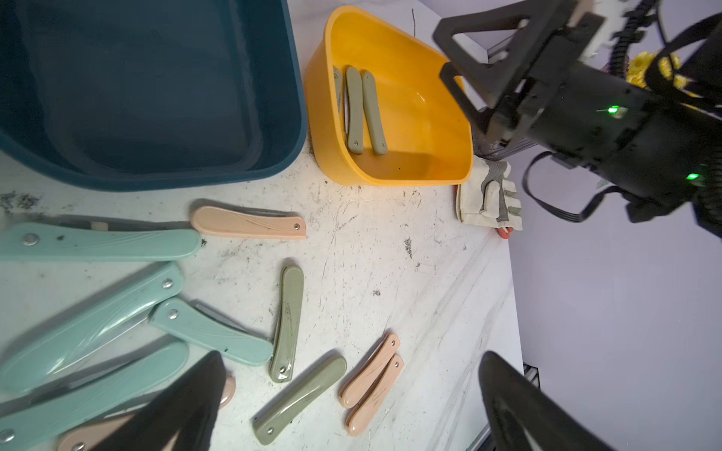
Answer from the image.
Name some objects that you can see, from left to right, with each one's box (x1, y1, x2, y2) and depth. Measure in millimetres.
dark blue plastic bin: [0, 0, 307, 191], 182 mm
yellow plastic bin: [305, 6, 473, 186], 410 mm

